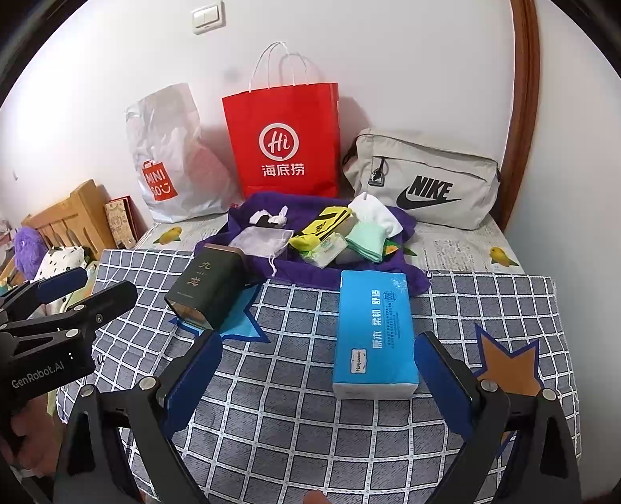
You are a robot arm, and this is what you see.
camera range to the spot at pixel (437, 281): 35.1 cm
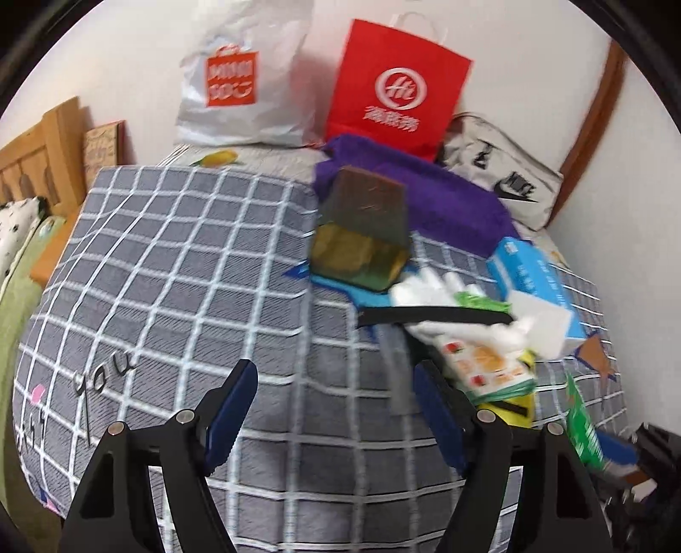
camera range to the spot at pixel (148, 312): 17.1 cm
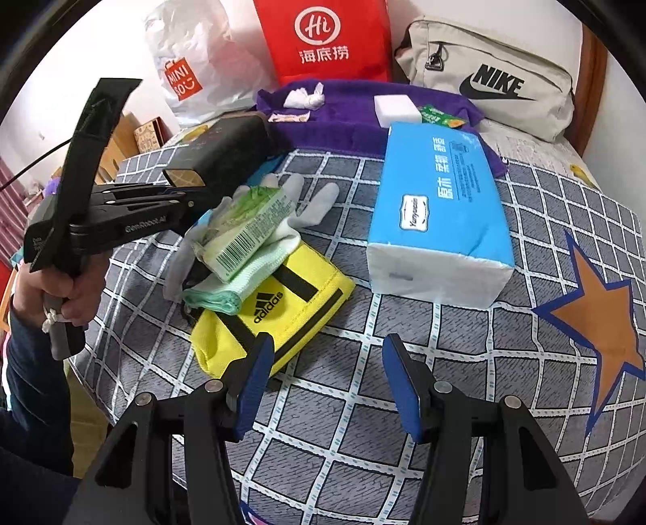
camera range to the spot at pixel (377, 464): 10.7 cm
